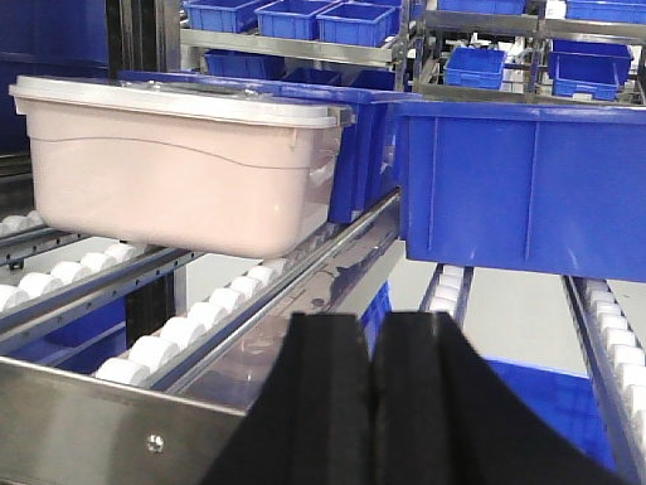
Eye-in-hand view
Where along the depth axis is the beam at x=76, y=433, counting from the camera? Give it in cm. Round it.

31

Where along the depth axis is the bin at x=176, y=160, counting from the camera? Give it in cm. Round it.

57

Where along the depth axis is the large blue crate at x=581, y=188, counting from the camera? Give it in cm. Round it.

61

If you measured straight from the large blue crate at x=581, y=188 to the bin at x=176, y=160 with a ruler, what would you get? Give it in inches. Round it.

15

